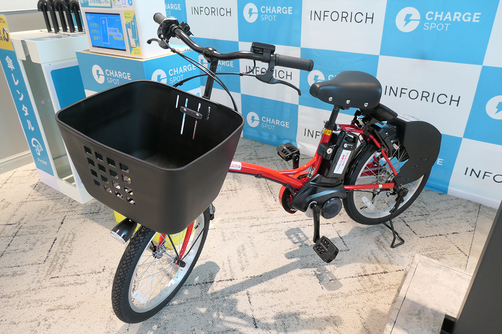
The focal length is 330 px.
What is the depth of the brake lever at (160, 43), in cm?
115.4
